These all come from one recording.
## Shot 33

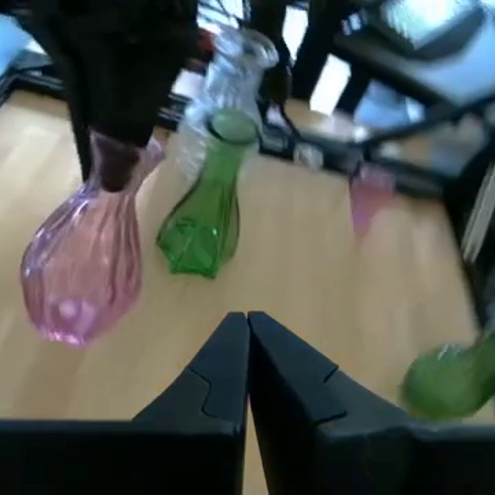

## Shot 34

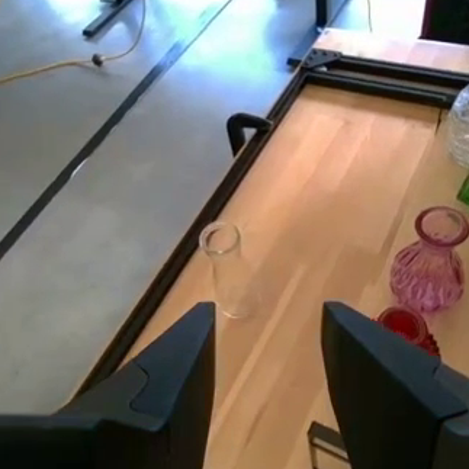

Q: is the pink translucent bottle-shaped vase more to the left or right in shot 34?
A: right
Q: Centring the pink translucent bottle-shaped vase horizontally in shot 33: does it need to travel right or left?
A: right
